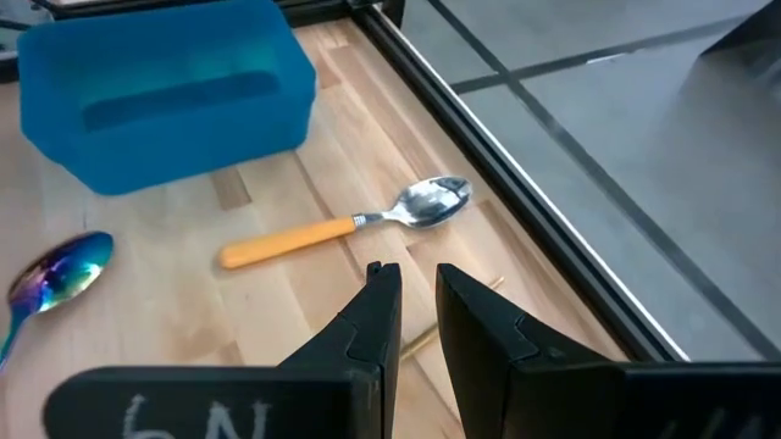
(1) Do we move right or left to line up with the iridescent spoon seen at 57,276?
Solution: left
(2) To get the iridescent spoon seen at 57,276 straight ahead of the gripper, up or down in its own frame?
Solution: down
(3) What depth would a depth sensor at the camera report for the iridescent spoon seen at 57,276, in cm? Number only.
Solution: 24.5
